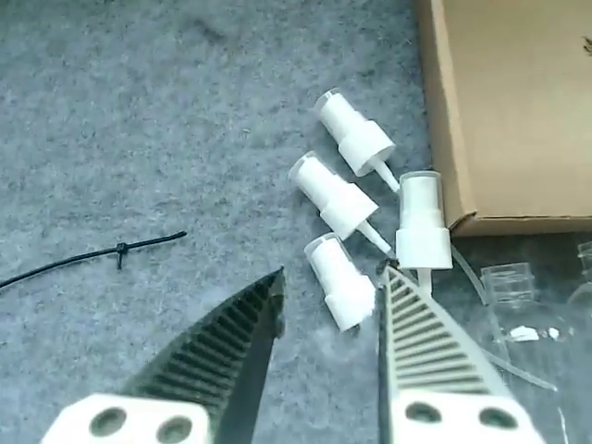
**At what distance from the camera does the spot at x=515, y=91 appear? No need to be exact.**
Approx. 21 centimeters.

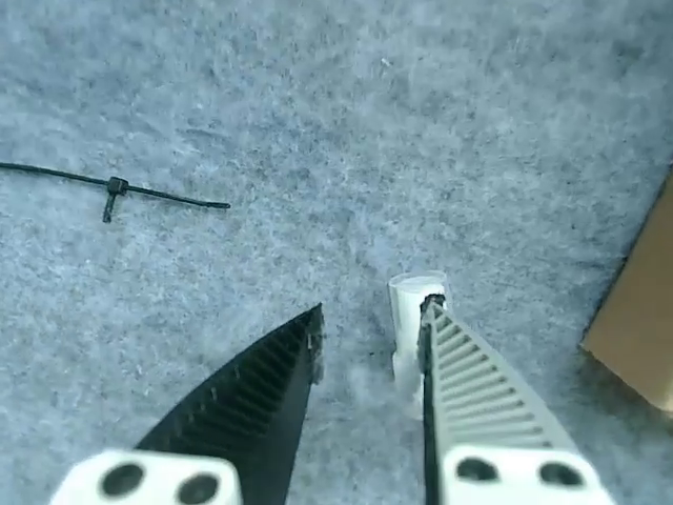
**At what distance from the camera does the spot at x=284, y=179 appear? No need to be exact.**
Approx. 15 centimeters.

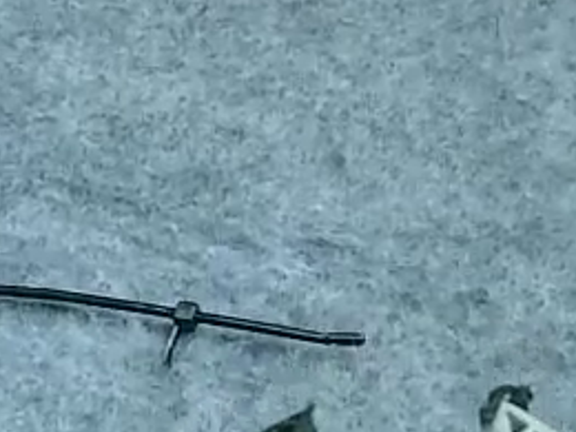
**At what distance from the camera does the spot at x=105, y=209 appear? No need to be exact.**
Approx. 21 centimeters.

